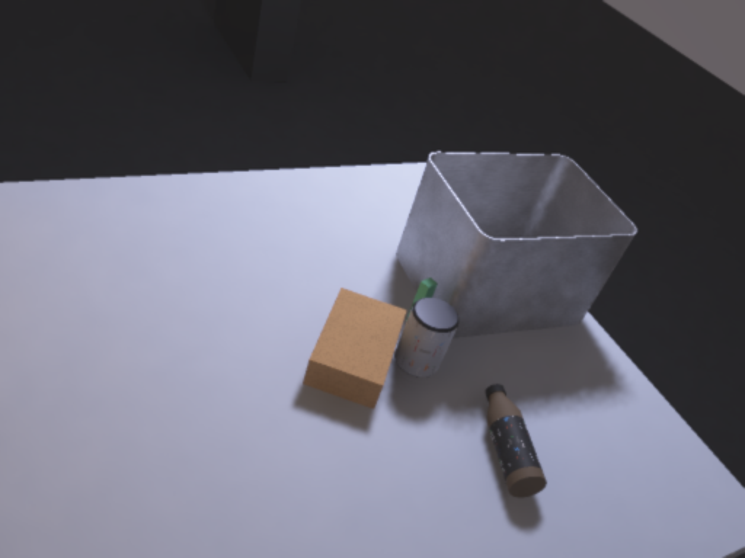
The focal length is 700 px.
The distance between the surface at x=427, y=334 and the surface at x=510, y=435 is 184 mm.
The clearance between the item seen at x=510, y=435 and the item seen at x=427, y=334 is 80 mm.
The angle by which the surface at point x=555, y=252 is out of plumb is 0 degrees.
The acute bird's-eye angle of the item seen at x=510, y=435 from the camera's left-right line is 82 degrees.
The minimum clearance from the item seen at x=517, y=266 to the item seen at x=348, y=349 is 75 mm.
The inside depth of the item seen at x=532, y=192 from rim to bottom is 212 mm.
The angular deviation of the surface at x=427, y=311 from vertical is 90 degrees.
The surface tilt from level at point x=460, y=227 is 90 degrees.
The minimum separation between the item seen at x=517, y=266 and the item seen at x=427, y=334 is 52 mm.
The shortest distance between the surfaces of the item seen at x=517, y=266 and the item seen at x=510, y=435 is 134 mm.
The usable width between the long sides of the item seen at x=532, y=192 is 235 mm.
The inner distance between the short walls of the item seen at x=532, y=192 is 307 mm.
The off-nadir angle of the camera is 51 degrees.
